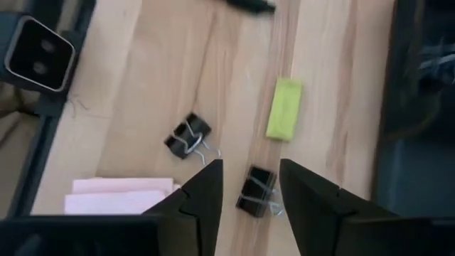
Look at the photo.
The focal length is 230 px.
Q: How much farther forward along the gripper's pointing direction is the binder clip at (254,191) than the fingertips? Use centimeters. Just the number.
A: 3.8
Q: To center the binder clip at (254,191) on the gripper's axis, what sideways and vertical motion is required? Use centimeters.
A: 0.7 to the right, 4.1 down
